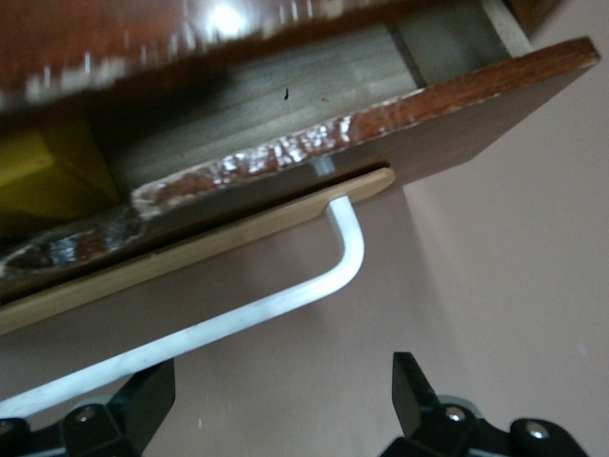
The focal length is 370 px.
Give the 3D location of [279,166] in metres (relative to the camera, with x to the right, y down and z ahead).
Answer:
(-0.008, -0.018, 0.102)

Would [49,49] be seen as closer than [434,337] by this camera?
Yes

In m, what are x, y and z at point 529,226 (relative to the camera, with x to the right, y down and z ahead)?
(0.182, -0.005, 0.301)

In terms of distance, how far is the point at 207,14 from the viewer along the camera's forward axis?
87 mm

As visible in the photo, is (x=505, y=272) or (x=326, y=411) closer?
(x=326, y=411)

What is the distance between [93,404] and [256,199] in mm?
78

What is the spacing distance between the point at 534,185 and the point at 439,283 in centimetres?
12.3

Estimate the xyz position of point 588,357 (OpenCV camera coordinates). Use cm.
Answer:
(21.3, 9.5, 27.7)

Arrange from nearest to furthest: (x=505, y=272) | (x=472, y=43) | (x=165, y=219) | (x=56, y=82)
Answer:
1. (x=56, y=82)
2. (x=165, y=219)
3. (x=472, y=43)
4. (x=505, y=272)

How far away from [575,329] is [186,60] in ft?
1.071

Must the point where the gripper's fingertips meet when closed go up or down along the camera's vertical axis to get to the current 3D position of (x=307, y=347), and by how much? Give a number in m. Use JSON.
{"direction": "down", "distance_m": 0.022}

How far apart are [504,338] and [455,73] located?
0.691 ft

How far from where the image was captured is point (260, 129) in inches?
7.68

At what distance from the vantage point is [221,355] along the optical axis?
0.868 ft

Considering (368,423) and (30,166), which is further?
(368,423)

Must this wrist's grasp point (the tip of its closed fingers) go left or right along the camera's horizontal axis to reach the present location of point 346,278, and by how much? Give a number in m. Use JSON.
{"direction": "right", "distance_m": 0.024}

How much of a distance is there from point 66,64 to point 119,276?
0.080 meters

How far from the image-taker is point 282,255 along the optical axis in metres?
0.286

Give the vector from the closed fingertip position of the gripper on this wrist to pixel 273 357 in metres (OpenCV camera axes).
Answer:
(-0.014, 0.028, 0.102)

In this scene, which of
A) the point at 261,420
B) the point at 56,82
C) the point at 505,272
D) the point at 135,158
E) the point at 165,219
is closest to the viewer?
the point at 56,82

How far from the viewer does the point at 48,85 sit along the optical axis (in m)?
0.081

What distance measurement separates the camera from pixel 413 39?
17.2cm

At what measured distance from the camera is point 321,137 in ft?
0.337

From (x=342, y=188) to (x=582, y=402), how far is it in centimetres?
27.0

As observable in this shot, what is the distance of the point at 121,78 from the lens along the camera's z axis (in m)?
0.084

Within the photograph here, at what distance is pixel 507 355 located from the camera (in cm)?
27.4

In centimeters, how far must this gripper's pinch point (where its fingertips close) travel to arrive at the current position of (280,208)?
7.7
